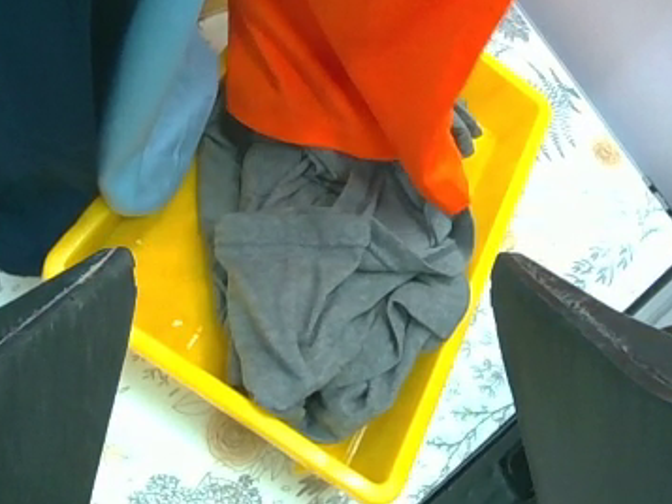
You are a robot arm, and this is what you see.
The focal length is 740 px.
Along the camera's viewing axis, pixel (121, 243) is 0.489 meters out.
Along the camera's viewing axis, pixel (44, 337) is 0.104 meters out.
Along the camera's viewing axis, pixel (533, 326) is 0.128 meters out.
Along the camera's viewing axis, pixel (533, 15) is 0.801 meters out.
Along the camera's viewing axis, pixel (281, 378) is 0.436 meters out.
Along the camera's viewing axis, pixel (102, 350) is 0.131 meters out.
